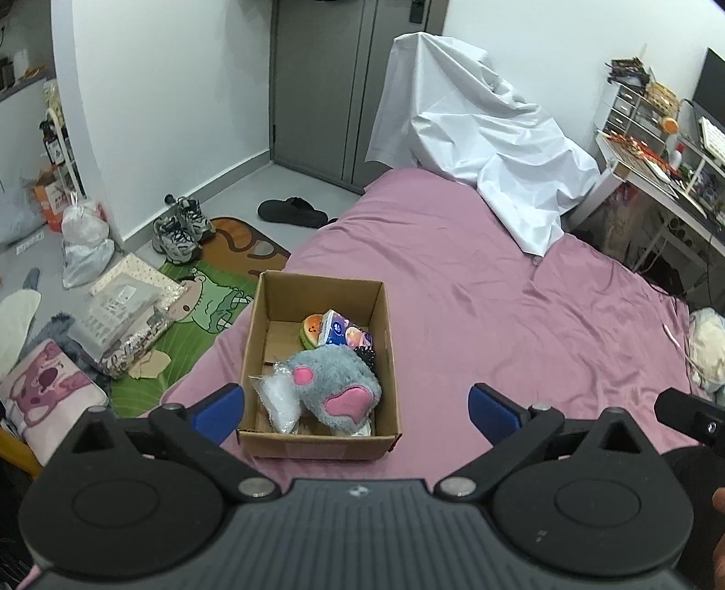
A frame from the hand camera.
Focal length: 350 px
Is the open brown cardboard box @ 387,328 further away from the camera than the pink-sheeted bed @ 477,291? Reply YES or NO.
NO
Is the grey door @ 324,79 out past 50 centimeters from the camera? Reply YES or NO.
YES
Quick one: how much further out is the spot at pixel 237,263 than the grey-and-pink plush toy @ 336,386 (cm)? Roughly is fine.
81 centimeters
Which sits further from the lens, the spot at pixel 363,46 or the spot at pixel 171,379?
the spot at pixel 363,46
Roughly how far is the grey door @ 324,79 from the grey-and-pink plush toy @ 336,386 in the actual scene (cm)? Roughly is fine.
136 centimeters
